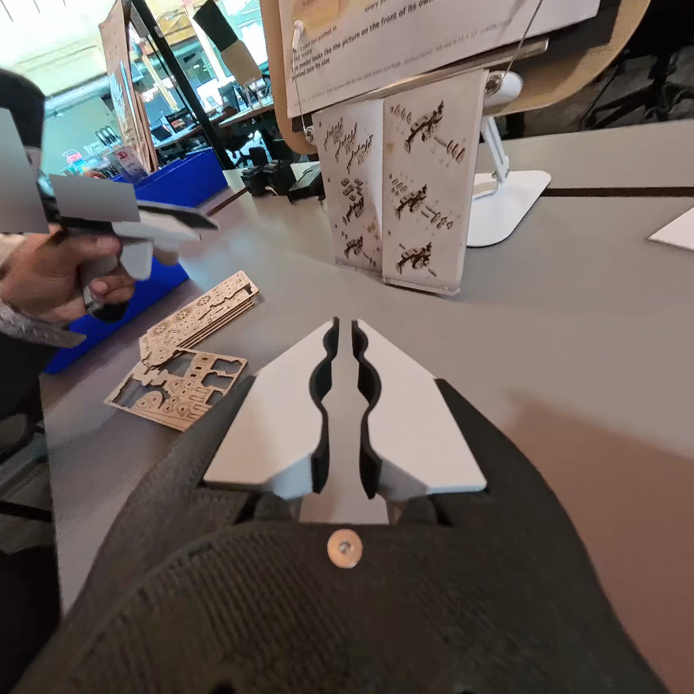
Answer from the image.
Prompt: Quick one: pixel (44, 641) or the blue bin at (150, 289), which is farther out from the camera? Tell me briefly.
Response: Farther: the blue bin at (150, 289)

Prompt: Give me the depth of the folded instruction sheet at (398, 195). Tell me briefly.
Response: 27.9 cm.

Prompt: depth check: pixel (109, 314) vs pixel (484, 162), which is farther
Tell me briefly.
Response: Pixel (484, 162) sits farther back.

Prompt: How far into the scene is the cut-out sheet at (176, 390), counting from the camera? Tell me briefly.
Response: Its depth is about 32.2 cm.

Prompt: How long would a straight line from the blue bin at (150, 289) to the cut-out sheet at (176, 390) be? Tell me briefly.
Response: I get 28.5 cm.

